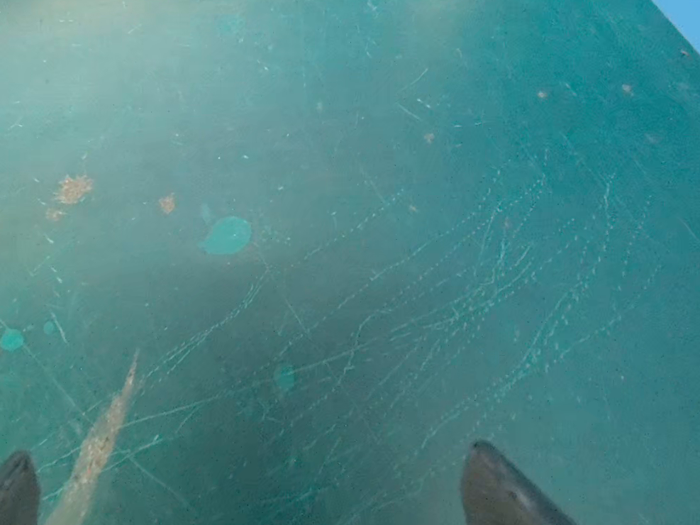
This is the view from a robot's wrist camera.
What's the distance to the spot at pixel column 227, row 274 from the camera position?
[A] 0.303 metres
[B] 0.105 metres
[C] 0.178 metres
[C] 0.178 metres
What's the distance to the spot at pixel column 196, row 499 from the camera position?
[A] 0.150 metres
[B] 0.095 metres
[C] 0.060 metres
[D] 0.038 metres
[A] 0.150 metres
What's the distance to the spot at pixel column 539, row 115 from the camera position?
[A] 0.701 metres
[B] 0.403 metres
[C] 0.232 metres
[C] 0.232 metres
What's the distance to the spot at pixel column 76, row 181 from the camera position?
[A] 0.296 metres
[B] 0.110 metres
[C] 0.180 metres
[C] 0.180 metres
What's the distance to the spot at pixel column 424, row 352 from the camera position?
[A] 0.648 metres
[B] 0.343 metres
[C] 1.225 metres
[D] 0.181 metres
[D] 0.181 metres
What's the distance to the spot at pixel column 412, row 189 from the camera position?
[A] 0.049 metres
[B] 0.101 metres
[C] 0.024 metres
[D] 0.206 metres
[D] 0.206 metres
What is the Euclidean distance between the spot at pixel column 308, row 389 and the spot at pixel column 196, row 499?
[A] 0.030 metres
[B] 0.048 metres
[B] 0.048 metres
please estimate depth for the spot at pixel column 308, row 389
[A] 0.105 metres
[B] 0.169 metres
[B] 0.169 metres
